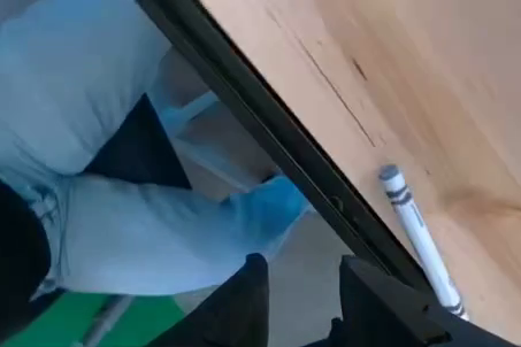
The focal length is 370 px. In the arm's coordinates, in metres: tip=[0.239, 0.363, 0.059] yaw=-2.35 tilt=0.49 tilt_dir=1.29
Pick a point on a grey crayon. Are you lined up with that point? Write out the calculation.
Grey crayon: pixel (421, 237)
Where the gripper would land: (362, 178)
Error right in the image ≈ 0.028 m
Error up in the image ≈ -0.020 m
Image right, in the arm's axes = (cos(yaw), sin(yaw)) = (cos(-2.35), sin(-2.35)) = (-0.703, -0.711)
Image up, in the arm's axes = (-sin(yaw), cos(yaw)) = (0.711, -0.703)
Move = error right · image right + error up · image up = 0.028 · (-0.703, -0.711) + (-0.020) · (0.711, -0.703) = (-0.034, -0.006) m
New position = tip + move = (0.239, 0.363) + (-0.034, -0.006) = (0.205, 0.357) m
Length of the move = √((-0.034)² + (-0.006)²) = 0.035 m
Lined up (within 0.02 m)? 0.035 ≥ 0.02, so no
